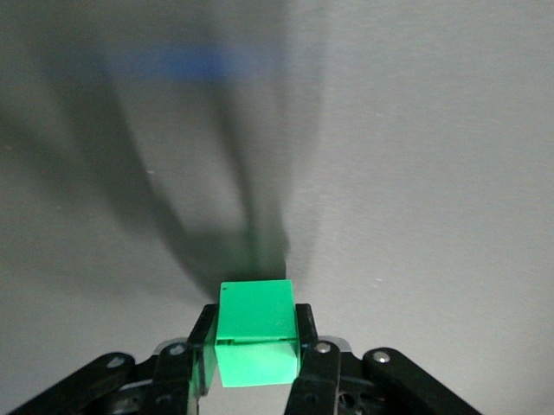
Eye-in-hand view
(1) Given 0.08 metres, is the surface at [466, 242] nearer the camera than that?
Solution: nope
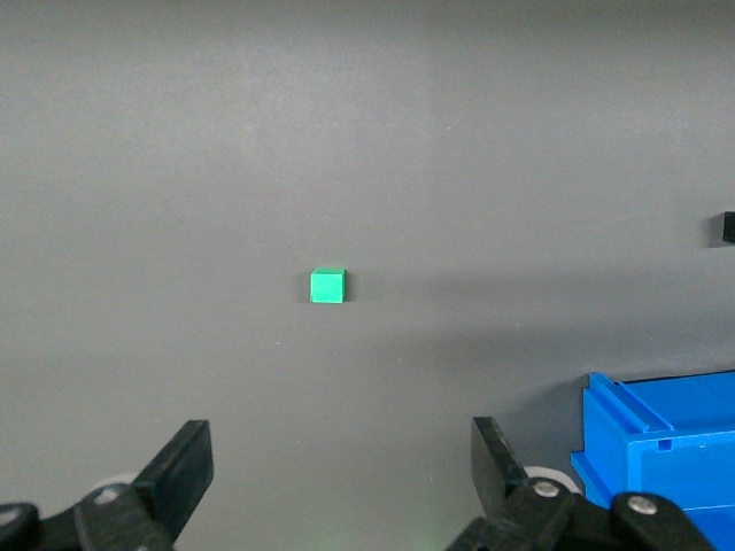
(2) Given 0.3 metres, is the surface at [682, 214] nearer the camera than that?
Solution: nope
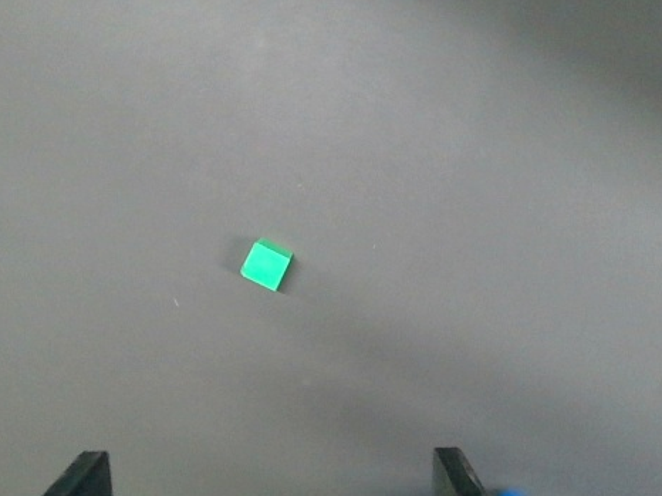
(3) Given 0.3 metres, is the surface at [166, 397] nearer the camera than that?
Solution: nope
